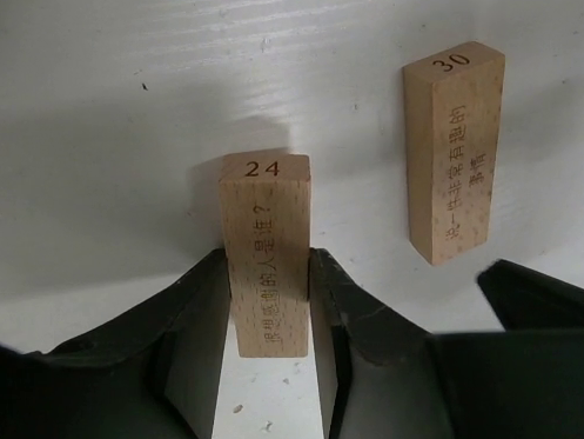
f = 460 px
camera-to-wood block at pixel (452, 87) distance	13 cm
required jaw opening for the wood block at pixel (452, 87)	3 cm
